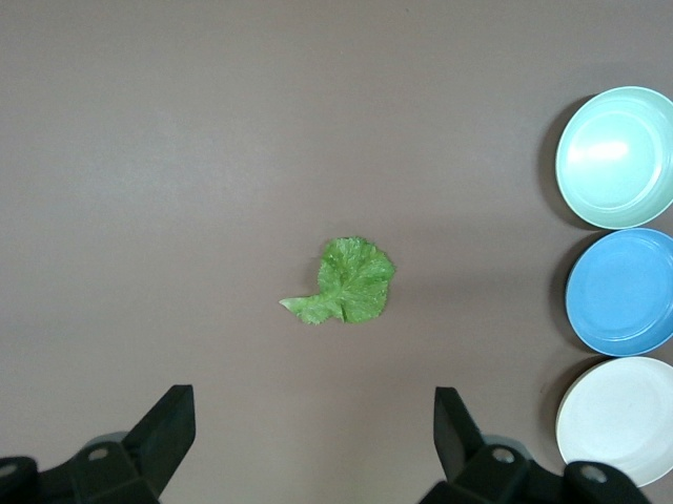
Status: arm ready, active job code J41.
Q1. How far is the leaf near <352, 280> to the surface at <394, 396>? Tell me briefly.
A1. roughly 0.202 metres

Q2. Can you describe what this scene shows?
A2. A green leaf with a ruffled edge lies on a plain grey-brown surface. Three round dishes, pale green, blue and white, are lined up along the right side. Two black gripper fingers reach in from the bottom edge.

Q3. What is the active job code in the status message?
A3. The active job code is J41.

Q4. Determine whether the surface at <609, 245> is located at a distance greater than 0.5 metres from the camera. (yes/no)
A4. Yes

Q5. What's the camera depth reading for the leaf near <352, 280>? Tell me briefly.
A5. 0.597 metres from the camera.

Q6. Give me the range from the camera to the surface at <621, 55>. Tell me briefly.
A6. Roughly 0.576 metres from the viewpoint.

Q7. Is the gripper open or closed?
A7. It is open.

